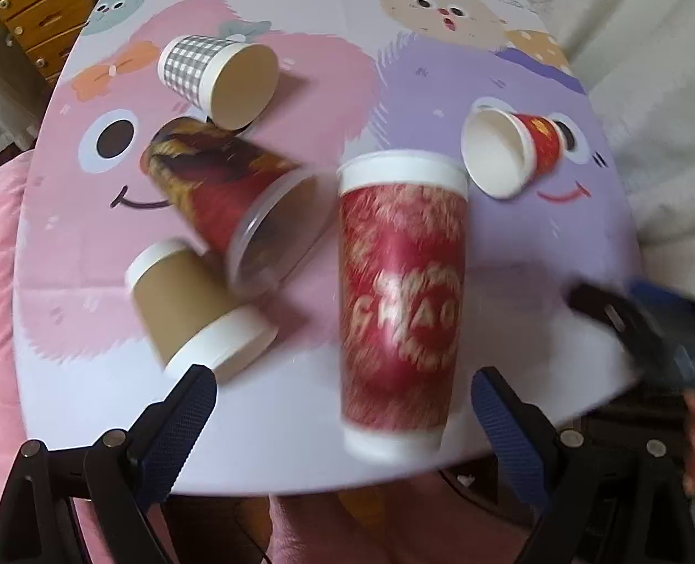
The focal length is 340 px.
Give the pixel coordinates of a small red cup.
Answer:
[512,152]

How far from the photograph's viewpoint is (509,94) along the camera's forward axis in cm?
31.2

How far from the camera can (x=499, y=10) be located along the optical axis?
0.348 m

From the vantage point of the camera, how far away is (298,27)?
0.288 meters

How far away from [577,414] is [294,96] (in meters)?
0.415

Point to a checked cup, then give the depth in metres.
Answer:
(210, 75), 0.193 metres

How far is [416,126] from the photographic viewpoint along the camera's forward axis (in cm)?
28.4

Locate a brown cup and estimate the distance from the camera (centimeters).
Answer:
(194, 306), 17.5 centimeters

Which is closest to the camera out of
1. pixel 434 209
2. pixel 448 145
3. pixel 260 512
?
pixel 434 209

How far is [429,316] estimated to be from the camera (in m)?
0.179

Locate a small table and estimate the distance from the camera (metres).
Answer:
[95,416], 0.208 metres

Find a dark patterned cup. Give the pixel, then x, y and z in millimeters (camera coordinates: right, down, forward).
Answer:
[238, 201], at (-57, -42, 168)

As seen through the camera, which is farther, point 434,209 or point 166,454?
point 434,209

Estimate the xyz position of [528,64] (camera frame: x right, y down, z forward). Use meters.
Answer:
(0.240, -0.283, 0.330)

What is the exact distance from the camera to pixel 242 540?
2.539ft

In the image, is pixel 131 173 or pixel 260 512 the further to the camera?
pixel 260 512

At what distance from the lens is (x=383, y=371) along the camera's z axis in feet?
0.592

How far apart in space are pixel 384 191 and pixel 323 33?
0.246 metres

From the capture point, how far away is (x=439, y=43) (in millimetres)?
311

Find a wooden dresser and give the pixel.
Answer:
(44,3)

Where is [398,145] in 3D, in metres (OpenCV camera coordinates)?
(0.045, -0.119, 0.278)

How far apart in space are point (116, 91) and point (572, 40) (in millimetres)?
624

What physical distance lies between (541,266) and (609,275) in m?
0.111
